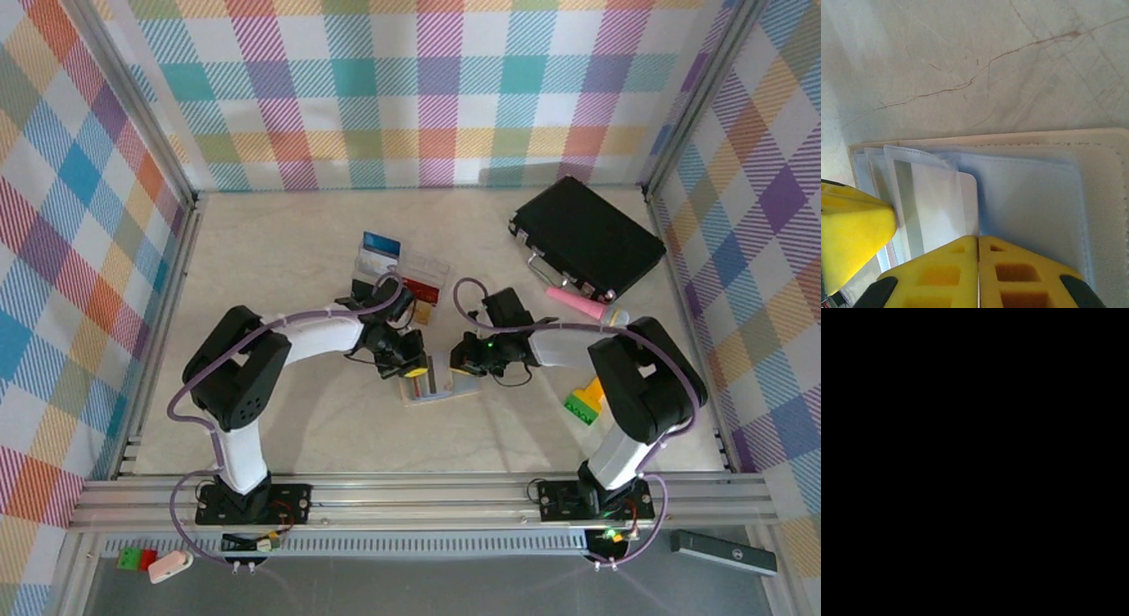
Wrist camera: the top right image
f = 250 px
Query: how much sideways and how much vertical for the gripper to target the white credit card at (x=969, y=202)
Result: left: 0.3 centimetres; up: 1.4 centimetres
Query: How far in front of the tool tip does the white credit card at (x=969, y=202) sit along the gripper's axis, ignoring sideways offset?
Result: 1.0 centimetres
